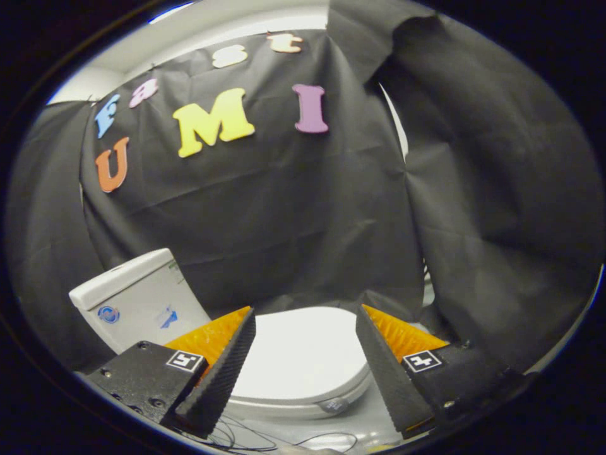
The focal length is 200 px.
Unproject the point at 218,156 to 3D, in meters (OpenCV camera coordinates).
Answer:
(-0.402, -0.384, 0.844)

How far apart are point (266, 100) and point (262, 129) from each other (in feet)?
0.593

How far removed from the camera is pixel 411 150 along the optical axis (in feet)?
2.304

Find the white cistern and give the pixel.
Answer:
[140,303]

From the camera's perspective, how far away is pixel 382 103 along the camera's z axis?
0.713m

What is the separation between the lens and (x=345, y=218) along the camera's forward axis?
3.240ft

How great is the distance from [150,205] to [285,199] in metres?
0.741

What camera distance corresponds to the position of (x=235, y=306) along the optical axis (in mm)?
1088

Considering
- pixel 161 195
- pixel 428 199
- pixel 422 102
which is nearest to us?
pixel 422 102

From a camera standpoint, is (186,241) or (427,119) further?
(186,241)

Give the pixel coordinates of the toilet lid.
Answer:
(300,357)

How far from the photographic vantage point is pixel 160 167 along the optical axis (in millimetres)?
810

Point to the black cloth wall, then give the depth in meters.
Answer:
[303, 215], 0.984 meters

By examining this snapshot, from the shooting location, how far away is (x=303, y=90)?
2.546ft

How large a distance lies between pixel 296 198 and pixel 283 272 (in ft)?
1.474

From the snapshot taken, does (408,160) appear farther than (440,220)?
Yes

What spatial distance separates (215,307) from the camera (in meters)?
1.074

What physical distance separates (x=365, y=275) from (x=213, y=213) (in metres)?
0.859

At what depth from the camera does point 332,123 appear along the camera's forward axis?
84.9cm

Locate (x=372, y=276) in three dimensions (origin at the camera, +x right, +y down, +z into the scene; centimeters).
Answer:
(36.7, 29.9, 101.3)
